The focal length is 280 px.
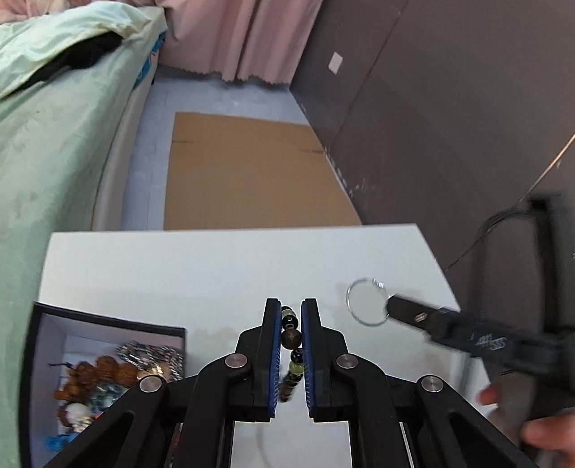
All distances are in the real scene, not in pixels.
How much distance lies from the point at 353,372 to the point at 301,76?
5.397 ft

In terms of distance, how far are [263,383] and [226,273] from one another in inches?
6.82

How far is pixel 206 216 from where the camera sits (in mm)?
823

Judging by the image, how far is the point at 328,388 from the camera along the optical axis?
6.8 cm

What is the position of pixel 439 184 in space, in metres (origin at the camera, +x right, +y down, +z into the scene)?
(0.421, -0.138, 0.677)

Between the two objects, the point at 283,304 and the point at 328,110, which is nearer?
the point at 283,304

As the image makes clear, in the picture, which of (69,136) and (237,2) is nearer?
(69,136)

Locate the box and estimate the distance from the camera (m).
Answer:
(107, 325), 0.131 m

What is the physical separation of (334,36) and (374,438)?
4.789ft

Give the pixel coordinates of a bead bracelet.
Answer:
(290, 339)

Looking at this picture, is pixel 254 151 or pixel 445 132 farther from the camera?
pixel 254 151

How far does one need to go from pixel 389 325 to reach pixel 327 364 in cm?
20.4

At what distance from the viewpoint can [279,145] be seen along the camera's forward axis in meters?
1.16

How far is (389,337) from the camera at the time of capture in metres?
0.24

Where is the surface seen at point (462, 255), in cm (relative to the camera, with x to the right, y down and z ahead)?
(45.2, 5.5, 61.5)

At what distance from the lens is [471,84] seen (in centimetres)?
53.2

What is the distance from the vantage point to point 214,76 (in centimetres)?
142.5

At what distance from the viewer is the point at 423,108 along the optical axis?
701 mm

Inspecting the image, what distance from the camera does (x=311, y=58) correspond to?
1293 mm
